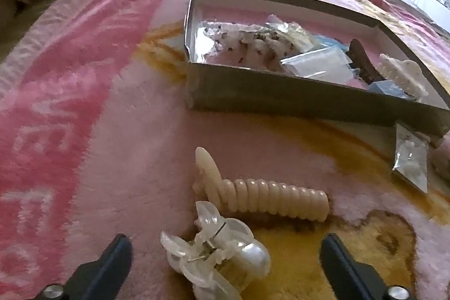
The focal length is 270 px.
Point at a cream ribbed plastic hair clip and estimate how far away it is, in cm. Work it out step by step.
Pixel: (268, 196)
Edges: (197, 175), (323, 220)
Size in pixels = √((323 - 197)² + (220 - 175)²) = 134 px
Real size ≈ 7.2 cm
Depth = focal length · real size / size in pixels = 270 · 7.2 / 134 = 14.5 cm
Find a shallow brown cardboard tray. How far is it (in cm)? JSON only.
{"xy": [315, 102], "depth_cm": 18.8}
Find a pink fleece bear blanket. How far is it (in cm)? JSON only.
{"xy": [62, 136], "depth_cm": 15.7}
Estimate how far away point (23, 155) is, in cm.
14.4
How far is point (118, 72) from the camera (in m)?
0.207
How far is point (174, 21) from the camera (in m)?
0.279
